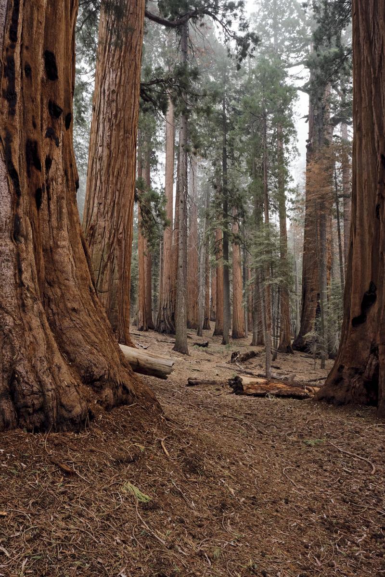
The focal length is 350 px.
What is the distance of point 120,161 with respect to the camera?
5441mm

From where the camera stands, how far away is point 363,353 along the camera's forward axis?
5.34 m

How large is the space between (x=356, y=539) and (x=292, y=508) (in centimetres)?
45

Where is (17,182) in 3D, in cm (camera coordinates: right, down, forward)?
(-124, -75, 245)

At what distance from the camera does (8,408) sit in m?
2.07

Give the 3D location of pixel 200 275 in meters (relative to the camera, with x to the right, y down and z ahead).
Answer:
(0.54, -0.86, 23.36)

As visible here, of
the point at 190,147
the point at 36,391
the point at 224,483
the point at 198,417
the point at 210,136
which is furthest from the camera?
the point at 210,136

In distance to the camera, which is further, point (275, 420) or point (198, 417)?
point (275, 420)

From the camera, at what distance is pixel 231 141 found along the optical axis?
17031 millimetres

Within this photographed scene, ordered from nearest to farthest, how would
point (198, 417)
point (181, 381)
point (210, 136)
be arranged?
point (198, 417)
point (181, 381)
point (210, 136)

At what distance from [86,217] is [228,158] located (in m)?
14.0

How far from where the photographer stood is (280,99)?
49.1ft

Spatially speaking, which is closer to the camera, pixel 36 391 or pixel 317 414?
pixel 36 391

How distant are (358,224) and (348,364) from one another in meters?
2.29

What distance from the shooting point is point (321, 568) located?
2062 millimetres

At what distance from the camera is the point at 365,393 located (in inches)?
209

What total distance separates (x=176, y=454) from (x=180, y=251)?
9.55 metres

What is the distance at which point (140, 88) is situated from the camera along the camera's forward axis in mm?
7934

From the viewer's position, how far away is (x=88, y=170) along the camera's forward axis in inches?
219

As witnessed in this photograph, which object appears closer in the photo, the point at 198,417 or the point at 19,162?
the point at 19,162

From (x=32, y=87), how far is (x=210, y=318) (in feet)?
102

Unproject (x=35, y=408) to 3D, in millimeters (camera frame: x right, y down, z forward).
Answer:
(-973, 749, 2148)

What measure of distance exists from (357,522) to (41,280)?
303 cm
